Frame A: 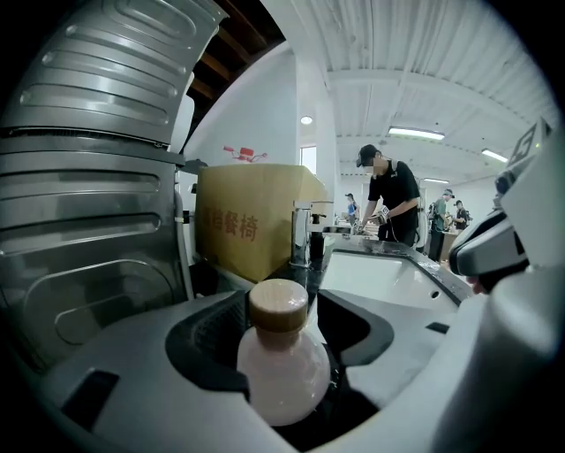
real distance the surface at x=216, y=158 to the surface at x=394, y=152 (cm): 470.0
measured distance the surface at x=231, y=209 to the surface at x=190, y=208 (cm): 63.7
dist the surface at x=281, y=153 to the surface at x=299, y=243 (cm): 89.7
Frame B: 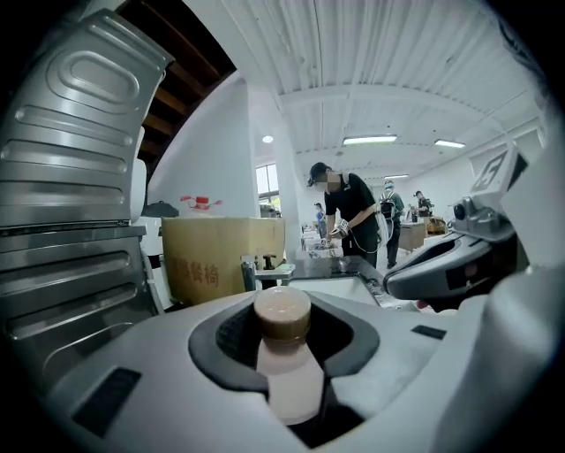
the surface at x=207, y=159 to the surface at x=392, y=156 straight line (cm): 512.6
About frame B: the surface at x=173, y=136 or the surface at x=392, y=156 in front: surface at x=173, y=136
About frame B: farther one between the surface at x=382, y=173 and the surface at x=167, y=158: surface at x=382, y=173
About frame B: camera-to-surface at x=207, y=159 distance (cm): 113.2
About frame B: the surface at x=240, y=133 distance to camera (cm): 104.2
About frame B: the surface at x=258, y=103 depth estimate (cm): 135.6
